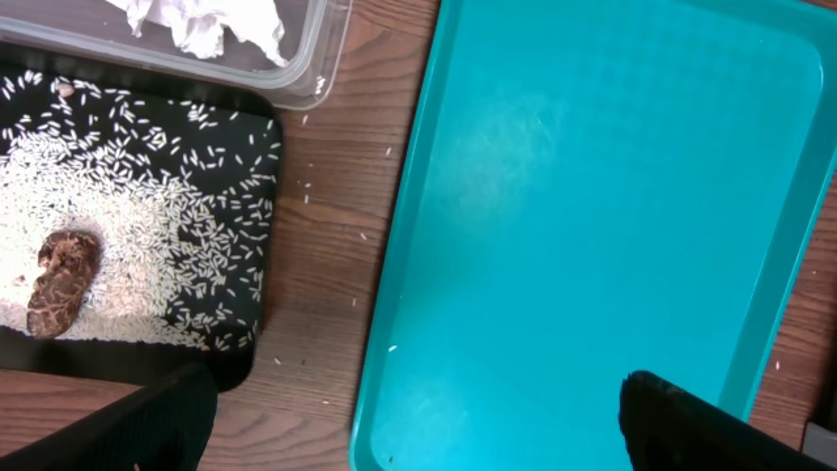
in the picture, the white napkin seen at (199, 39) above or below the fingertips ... above
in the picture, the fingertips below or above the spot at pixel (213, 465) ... above
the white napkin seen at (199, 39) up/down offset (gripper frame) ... 6.7 centimeters up
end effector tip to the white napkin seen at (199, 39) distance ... 24.6 centimeters
